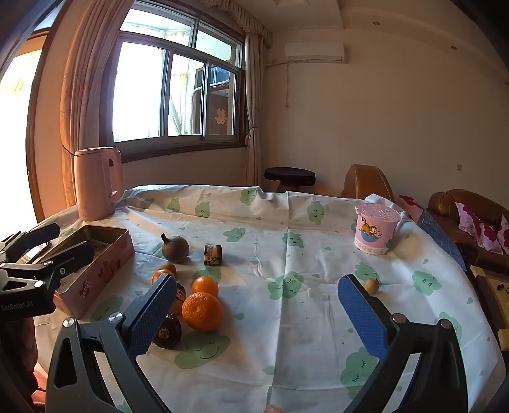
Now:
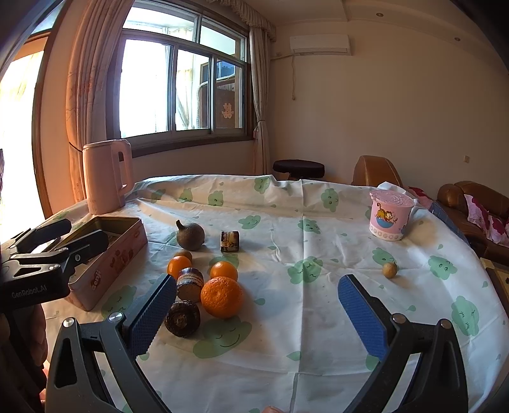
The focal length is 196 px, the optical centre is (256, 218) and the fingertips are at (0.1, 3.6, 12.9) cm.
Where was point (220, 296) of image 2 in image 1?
[199, 311]
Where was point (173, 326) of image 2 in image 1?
[156, 337]
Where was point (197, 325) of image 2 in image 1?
[178, 337]
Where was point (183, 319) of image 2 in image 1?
[165, 332]
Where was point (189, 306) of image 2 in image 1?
[170, 320]
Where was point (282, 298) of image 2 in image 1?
[261, 313]
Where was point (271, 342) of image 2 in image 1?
[248, 356]
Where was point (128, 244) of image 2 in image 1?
[115, 254]
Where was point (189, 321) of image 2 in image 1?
[170, 333]
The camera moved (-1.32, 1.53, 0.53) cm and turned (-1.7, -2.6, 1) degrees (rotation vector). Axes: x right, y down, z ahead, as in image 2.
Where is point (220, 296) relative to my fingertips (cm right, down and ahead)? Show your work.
Match in image 1: (199, 311)
Lens distortion: too large to triangulate
Estimated depth ~ 18.2 cm
Right of the camera ~ -3.6 cm
Down from the camera ~ 7.8 cm
Offset = (right, down, depth) - fingertips = (-3.6, 7.8, 18.2) - (0.1, 3.6, 12.9) = (-3.7, 4.2, 5.3) cm
Between the fingers? no
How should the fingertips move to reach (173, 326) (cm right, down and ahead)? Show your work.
Match in image 1: (156, 337)
Lens distortion: too large to triangulate
Estimated depth ~ 15.9 cm
Right of the camera ~ -8.2 cm
Down from the camera ~ 10.7 cm
Offset = (right, down, depth) - fingertips = (-8.2, 10.7, 15.9) - (0.1, 3.6, 12.9) = (-8.3, 7.1, 3.0) cm
Between the fingers? no
